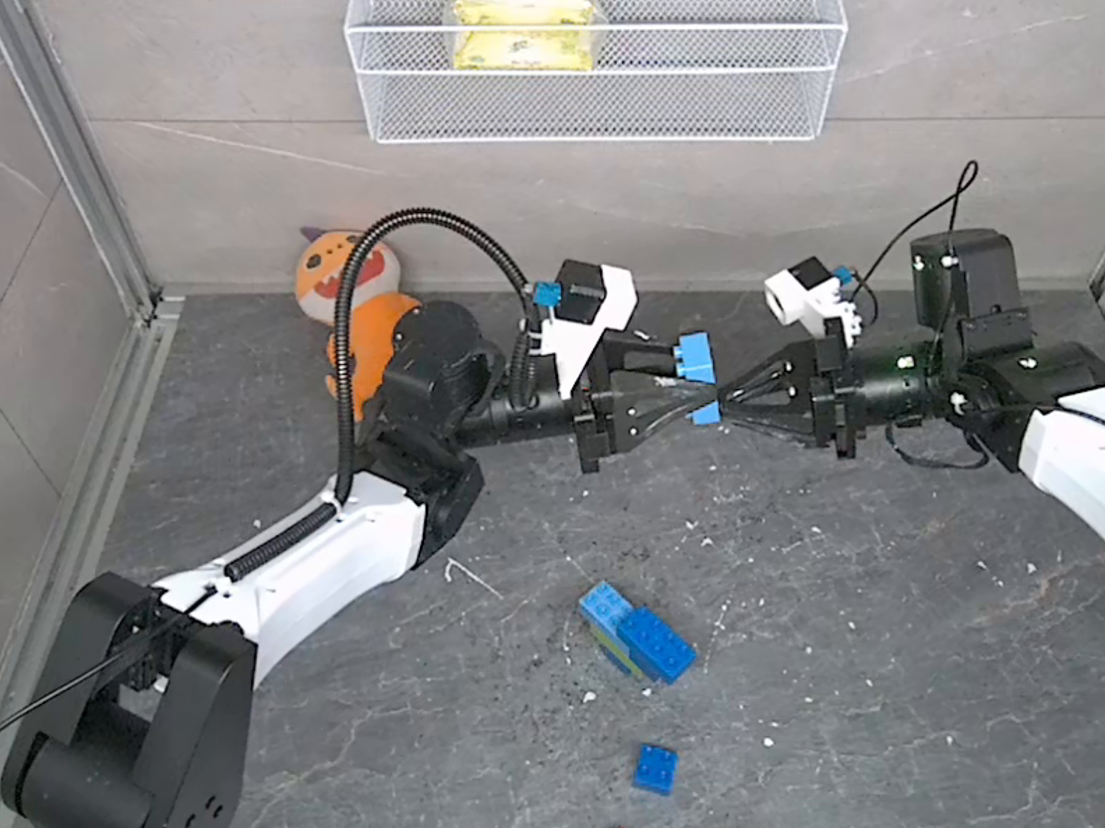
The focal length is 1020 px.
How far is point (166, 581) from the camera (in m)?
0.509
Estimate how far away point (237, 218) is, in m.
1.181
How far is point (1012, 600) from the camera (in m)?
0.974
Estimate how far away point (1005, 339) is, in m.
0.670
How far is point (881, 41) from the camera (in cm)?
101.7
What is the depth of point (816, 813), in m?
0.848
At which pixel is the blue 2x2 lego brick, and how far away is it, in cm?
(656, 770), 85.2 cm
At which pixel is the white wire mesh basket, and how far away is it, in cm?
(498, 50), 88.3 cm
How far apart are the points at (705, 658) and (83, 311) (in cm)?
81.1
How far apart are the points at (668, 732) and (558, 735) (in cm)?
9.6
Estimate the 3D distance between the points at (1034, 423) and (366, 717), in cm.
61.2
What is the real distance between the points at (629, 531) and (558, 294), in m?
0.434
